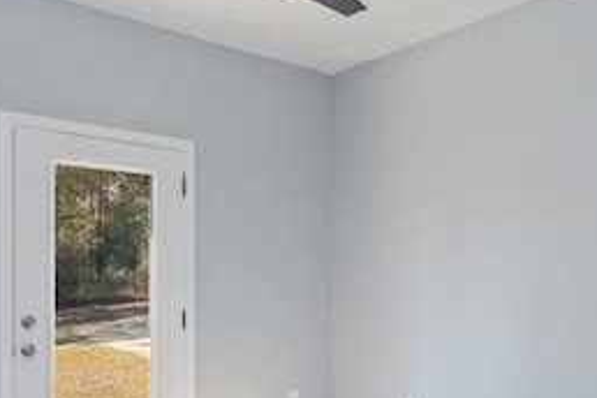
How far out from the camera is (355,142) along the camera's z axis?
428 centimetres

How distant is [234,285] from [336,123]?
1.35 m

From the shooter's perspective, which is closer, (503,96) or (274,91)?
(503,96)

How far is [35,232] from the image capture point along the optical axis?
3.16 m

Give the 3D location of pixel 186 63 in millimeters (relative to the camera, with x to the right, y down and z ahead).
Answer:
(-628, -751, 3814)

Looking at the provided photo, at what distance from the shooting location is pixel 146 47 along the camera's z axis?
3.66 metres

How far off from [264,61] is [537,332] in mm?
2348

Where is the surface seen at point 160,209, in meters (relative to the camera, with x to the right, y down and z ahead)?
(-0.76, 0.08, 3.62)

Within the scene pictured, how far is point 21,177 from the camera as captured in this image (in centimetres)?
316

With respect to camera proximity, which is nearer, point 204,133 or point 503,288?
point 503,288

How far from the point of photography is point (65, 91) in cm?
336

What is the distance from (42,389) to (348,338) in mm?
1943

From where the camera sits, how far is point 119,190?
3.49m

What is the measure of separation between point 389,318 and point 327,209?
908 millimetres

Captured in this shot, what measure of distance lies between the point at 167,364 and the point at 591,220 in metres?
2.36

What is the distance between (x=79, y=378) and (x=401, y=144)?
227 cm

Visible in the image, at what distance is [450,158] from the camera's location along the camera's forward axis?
3633 mm

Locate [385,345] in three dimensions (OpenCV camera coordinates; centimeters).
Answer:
(57, 95, 394)

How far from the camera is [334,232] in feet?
14.4

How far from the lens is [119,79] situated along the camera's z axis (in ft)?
11.6

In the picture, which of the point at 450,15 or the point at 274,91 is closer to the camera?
the point at 450,15
